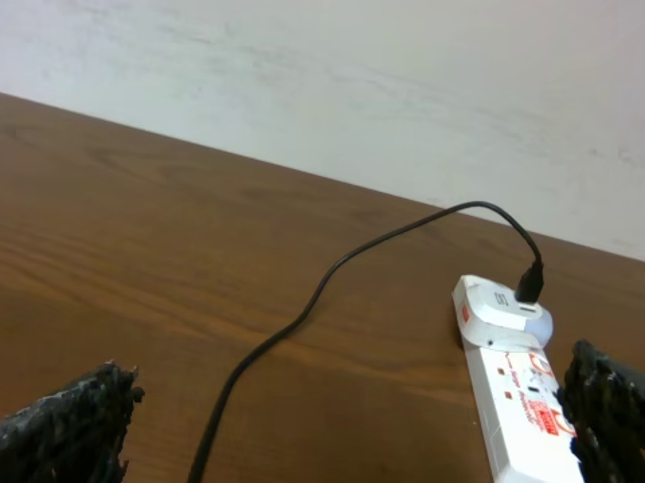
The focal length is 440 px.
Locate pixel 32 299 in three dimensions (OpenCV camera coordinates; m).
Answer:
(-0.209, 0.042, 0.319)

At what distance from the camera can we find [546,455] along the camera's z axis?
0.258 meters

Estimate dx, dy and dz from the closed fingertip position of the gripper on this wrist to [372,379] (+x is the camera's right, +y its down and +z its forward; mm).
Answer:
(35, 66, 223)

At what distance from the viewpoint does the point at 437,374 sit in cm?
33.3

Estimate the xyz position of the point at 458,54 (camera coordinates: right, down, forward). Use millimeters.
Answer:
(166, -227, 521)

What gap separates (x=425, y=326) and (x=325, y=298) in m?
0.091

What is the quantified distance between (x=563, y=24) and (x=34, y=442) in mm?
601

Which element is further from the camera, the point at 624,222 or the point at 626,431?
the point at 624,222

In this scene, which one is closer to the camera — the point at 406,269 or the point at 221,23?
the point at 406,269

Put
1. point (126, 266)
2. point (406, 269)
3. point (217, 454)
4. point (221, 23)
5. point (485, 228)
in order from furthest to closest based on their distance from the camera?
point (485, 228) → point (221, 23) → point (406, 269) → point (126, 266) → point (217, 454)

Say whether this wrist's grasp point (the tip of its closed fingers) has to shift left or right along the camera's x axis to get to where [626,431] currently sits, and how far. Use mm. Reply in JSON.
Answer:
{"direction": "right", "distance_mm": 51}

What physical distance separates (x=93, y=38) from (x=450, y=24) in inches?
17.83

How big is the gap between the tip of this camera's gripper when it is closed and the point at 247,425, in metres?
0.195

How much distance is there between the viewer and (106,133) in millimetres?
588

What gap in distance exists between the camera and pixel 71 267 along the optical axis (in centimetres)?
35.6

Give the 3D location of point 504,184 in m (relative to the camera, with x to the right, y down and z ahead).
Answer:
(0.252, -0.079, 0.594)

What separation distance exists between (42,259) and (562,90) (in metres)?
0.584

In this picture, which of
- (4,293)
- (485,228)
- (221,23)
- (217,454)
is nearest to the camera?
(217,454)

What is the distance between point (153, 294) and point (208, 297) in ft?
0.139

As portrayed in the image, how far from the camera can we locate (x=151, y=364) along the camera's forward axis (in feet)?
0.957

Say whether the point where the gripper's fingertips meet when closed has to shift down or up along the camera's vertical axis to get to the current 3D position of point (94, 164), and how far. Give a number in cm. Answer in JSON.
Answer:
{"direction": "up", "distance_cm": 12.4}

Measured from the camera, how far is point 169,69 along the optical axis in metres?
0.575

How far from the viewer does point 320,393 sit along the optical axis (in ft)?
0.975

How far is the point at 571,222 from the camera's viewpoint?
0.606m

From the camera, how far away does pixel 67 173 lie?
0.479 m

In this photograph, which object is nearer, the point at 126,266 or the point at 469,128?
the point at 126,266

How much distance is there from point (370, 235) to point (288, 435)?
10.80 inches
